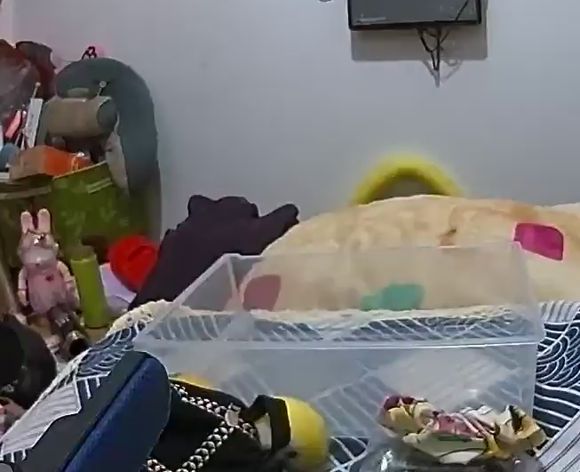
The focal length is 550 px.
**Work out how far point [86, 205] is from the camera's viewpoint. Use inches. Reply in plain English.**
Point [86, 205] lies at roughly 67.4 inches from the camera.

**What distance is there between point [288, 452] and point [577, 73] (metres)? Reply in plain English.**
The straight-line distance between point [288, 452] and point [577, 73] is 1.507 metres.

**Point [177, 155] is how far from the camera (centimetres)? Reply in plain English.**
Point [177, 155] sits 195.7 centimetres from the camera.

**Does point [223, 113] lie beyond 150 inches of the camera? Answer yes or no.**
No.

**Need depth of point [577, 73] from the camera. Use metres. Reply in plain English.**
The camera sees point [577, 73] at a depth of 1.397 metres.

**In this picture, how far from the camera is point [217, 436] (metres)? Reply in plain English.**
Looking through the camera, point [217, 436] is about 0.278 metres away.

